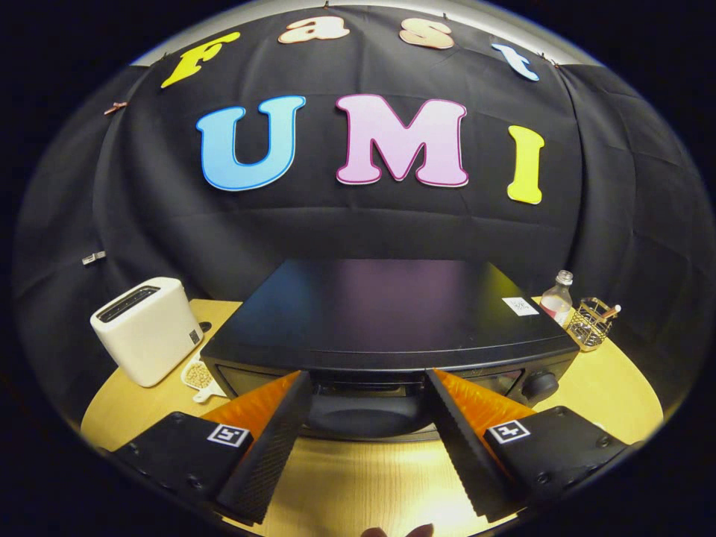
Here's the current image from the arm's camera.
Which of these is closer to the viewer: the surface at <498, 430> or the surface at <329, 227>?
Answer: The surface at <498, 430>
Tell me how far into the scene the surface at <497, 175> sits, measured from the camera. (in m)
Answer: 0.597 metres
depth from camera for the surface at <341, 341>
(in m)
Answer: 0.176 metres
